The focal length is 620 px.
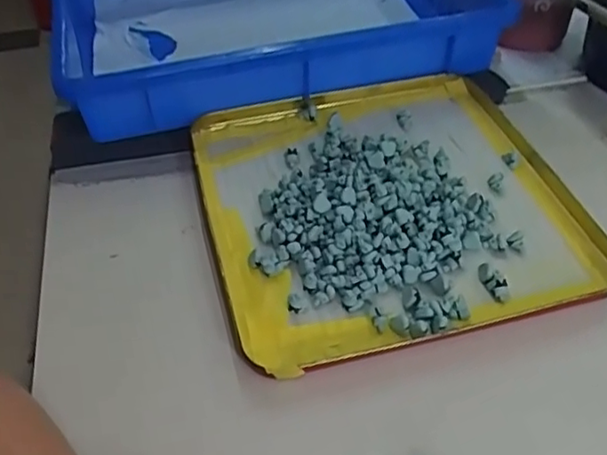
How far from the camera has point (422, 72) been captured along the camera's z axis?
52.5 centimetres

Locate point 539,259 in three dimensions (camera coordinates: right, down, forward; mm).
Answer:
(151, 20, 397)

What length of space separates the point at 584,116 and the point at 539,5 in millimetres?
116

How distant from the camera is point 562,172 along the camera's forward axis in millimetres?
453

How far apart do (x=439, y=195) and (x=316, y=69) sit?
0.477 feet

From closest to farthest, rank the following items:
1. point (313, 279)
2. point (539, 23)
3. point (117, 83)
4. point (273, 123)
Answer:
point (313, 279) → point (117, 83) → point (273, 123) → point (539, 23)

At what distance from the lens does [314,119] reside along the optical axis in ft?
1.642

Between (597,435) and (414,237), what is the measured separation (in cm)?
14.7

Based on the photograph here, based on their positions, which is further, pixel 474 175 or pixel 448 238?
pixel 474 175

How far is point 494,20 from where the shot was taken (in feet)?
1.661

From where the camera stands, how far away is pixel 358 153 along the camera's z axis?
0.459 m

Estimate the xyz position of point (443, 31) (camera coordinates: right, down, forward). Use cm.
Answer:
(11.4, -16.0, 50.5)

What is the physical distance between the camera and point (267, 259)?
1.260 feet

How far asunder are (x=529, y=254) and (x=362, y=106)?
7.90 inches

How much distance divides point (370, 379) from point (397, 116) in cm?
23.5

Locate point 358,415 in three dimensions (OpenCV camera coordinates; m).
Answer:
(0.029, 0.097, 0.320)

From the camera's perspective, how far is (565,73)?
22.35 inches

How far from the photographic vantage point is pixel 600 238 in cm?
40.3

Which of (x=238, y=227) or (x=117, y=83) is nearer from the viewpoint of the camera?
(x=238, y=227)

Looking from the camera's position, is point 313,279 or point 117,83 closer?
point 313,279

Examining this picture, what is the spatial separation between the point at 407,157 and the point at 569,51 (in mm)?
248

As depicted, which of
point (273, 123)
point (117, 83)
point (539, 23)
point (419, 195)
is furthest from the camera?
point (539, 23)

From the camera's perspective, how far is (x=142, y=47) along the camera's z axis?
63.6 centimetres
